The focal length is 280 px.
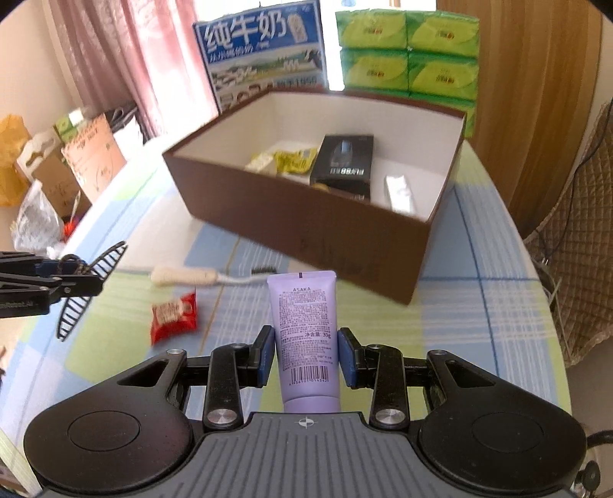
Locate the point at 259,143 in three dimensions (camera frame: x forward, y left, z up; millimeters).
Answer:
(488, 84, 223)

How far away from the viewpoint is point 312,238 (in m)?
0.283

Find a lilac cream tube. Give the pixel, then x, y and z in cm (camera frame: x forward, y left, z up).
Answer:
(307, 330), at (13.3, -0.1, -3.1)

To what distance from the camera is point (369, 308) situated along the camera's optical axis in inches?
11.28

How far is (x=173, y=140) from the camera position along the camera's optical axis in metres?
0.646

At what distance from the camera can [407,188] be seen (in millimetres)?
311

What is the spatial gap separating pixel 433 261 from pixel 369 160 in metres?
0.164

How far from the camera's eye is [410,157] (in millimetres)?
409

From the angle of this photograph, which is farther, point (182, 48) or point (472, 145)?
point (182, 48)

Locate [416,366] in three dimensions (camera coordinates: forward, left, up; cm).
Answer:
(8.6, -3.7, -3.4)

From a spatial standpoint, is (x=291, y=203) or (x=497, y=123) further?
(x=497, y=123)

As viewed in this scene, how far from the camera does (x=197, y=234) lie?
0.396 m

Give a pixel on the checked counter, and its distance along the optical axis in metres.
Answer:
(498, 307), 0.258 metres

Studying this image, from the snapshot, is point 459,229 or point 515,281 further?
point 459,229

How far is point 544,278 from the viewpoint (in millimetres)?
576

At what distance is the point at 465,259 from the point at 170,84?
1.663 m

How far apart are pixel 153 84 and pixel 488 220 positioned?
5.604ft

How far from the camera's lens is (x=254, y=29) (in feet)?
1.214

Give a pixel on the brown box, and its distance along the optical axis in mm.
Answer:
[307,215], 258 mm

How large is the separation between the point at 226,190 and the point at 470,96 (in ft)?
1.507
